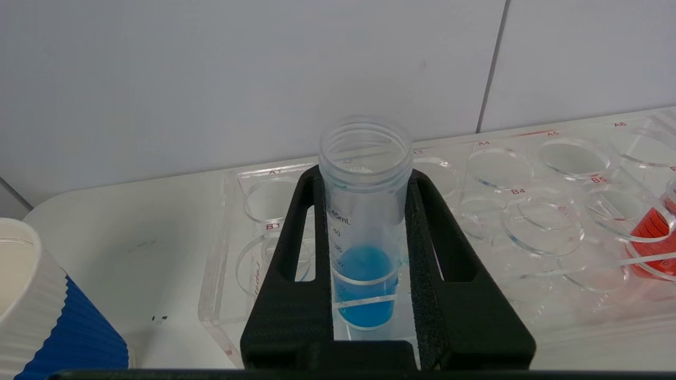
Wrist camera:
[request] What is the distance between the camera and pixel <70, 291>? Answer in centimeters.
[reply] About 15.3 cm.
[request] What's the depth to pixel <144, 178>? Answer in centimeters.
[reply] 30.4 cm, roughly.
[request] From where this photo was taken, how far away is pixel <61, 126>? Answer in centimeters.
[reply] I'd say 26.2 cm.
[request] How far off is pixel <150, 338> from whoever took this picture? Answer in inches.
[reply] Its depth is about 8.1 in.
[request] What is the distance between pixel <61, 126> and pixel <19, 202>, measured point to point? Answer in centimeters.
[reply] I get 10.9 cm.
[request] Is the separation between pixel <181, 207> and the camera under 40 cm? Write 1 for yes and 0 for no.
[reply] 1
